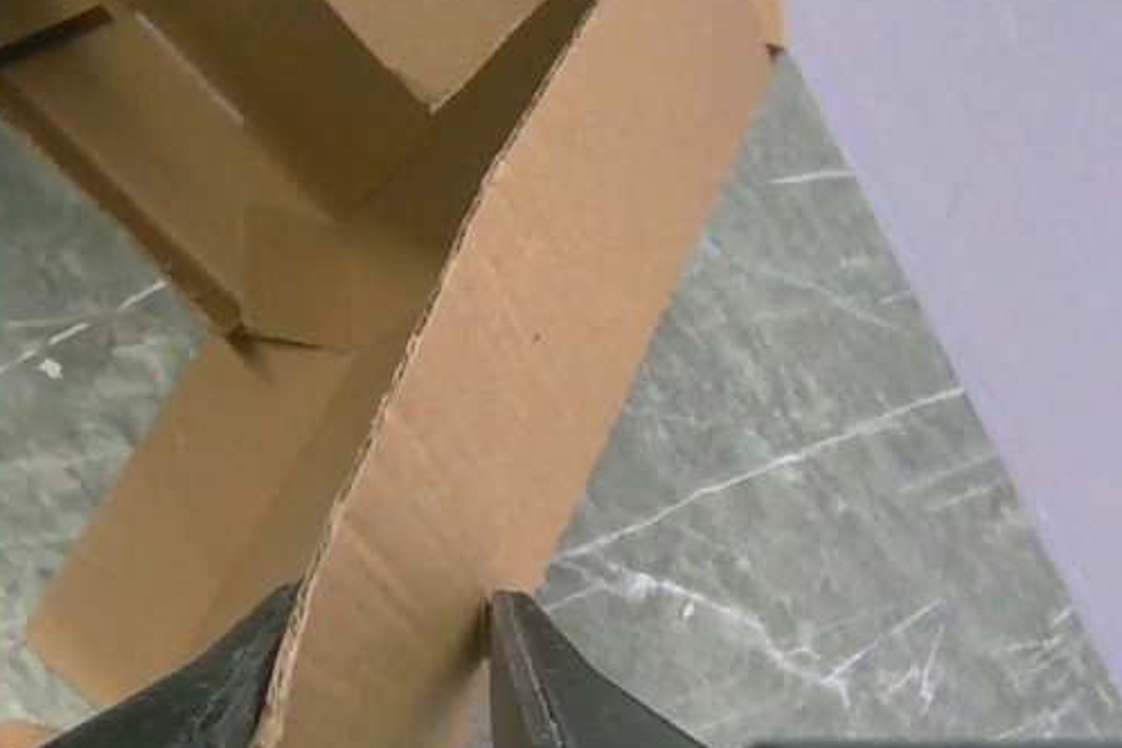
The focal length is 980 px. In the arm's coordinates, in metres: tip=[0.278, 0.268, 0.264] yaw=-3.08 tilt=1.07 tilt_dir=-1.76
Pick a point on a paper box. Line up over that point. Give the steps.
Paper box: pixel (528, 332)
Going straight down, the gripper lands at: (403, 607)
Gap right in the image ≈ 0.008 m
Gap up in the image ≈ 0.037 m
Image right, in the arm's axes = (cos(yaw), sin(yaw)) = (cos(-3.08), sin(-3.08)) = (-0.998, -0.062)
Image up, in the arm's axes = (-sin(yaw), cos(yaw)) = (0.062, -0.998)
Move = gap right * image right + gap up * image up = 0.008 * (-0.998, -0.062) + 0.037 * (0.062, -0.998) = (-0.006, -0.037) m
Target = tip + move = (0.278, 0.268) + (-0.006, -0.037) = (0.272, 0.231) m
Distance to move = sqrt((-0.006)^2 + (-0.037)^2) = 0.037 m
Lined up already (within 0.02 m)? 0.037 >= 0.02, so no
